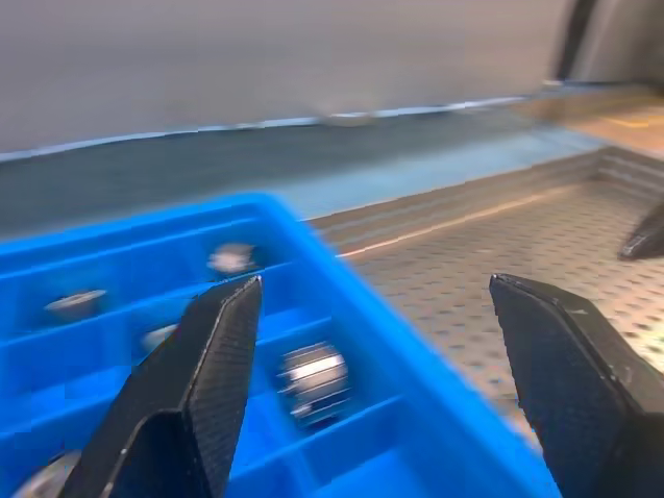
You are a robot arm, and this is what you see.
Operator: Which is farther out, the surface at (x=240, y=227) or the surface at (x=530, y=308)?
Robot: Looks like the surface at (x=240, y=227).
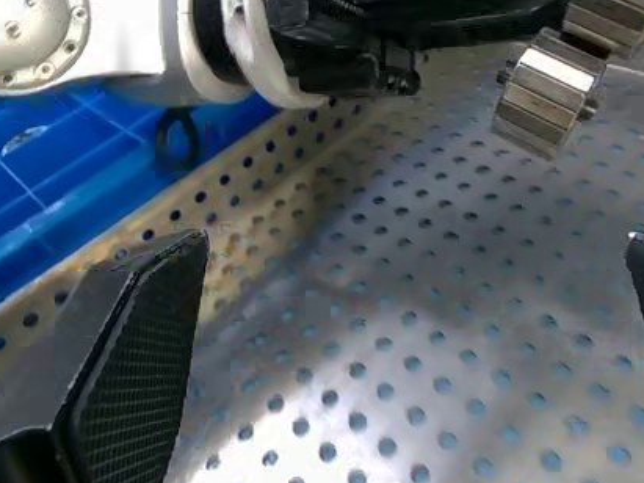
Operator: Which is farther out, the surface at (x=600, y=392) or the surface at (x=63, y=232)?
Robot: Looks like the surface at (x=63, y=232).
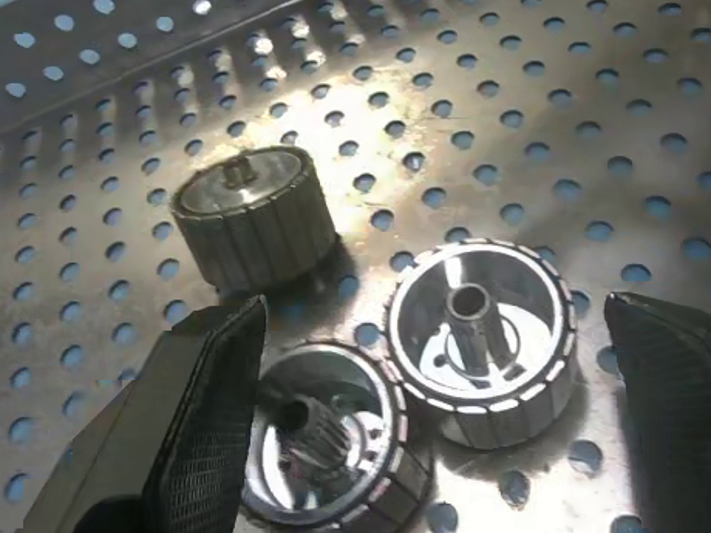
Operator: Which is farther out, the surface at (x=663, y=67) or the surface at (x=549, y=325)?
Robot: Looks like the surface at (x=663, y=67).
